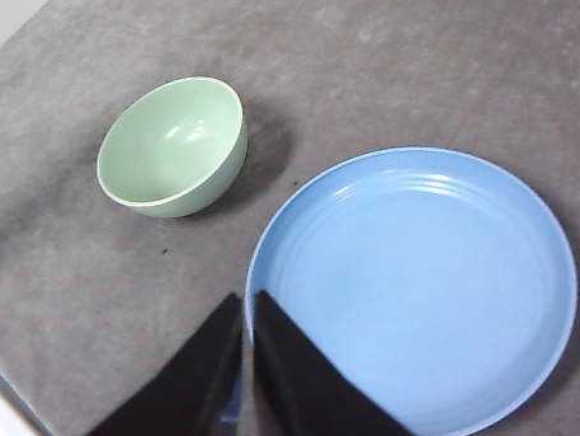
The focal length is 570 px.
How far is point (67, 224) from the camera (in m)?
0.540
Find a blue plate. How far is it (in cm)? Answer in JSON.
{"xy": [419, 263], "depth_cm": 37.7}
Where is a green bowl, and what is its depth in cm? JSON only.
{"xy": [174, 150], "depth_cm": 54.0}
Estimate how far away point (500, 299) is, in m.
0.348
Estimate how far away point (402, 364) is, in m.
0.345
